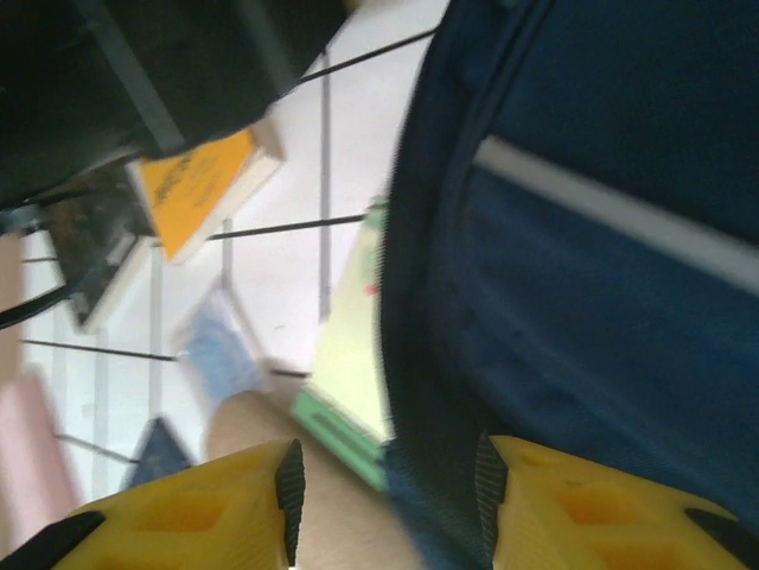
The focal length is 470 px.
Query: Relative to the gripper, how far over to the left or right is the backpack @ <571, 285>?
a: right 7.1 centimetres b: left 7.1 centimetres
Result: a
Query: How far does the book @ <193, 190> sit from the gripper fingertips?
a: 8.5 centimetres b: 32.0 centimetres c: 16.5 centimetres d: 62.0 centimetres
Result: b
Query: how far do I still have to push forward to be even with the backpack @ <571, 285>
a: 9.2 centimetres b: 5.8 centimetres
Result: a
